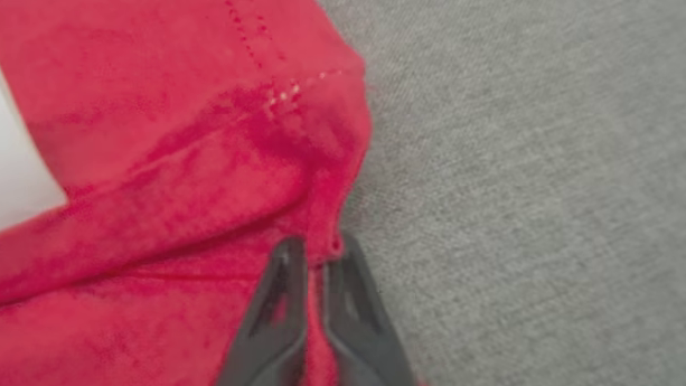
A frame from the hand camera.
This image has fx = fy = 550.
Input: How far does the camera sit from the spot at [205, 283]? Tell me briefly.
Output: The camera is 95mm from the spot at [205, 283].
Input: So how far away from us is the spot at [416, 76] in this picture? Tell me briefly.
Output: The depth is 115mm.
Input: Report the depth value at the spot at [625, 354]. Tell me briefly.
Output: Its depth is about 87mm.
